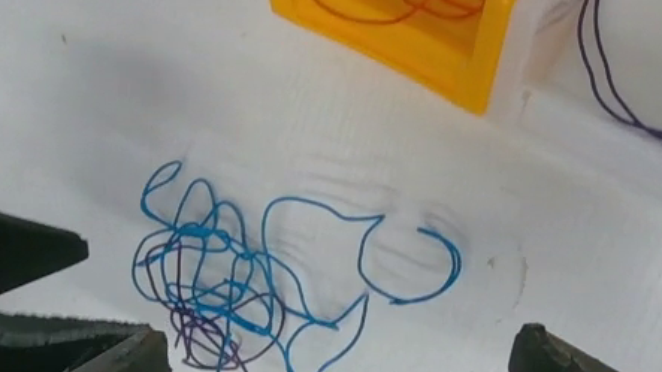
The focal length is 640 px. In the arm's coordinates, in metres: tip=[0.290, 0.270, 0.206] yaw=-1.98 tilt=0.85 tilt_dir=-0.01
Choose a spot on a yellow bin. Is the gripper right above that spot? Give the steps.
Yellow bin: pixel (443, 48)
Where the gripper would land: (487, 250)
Gap right in the picture ≈ -0.012 m
Gap up in the picture ≈ 0.092 m
Picture right, in the arm's axes = (cos(yaw), sin(yaw)) = (cos(-1.98), sin(-1.98)) = (-0.398, -0.917)
Picture up, in the arm's axes = (-sin(yaw), cos(yaw)) = (0.917, -0.398)
Move = gap right × picture right + gap up × picture up = -0.012 × (-0.398, -0.917) + 0.092 × (0.917, -0.398) = (0.089, -0.026) m
Target = tip + move = (0.290, 0.270) + (0.089, -0.026) = (0.379, 0.244) m
Length of the move = √(0.089² + (-0.026)²) = 0.093 m
Lined up (within 0.02 m)? 0.093 ≥ 0.02, so no
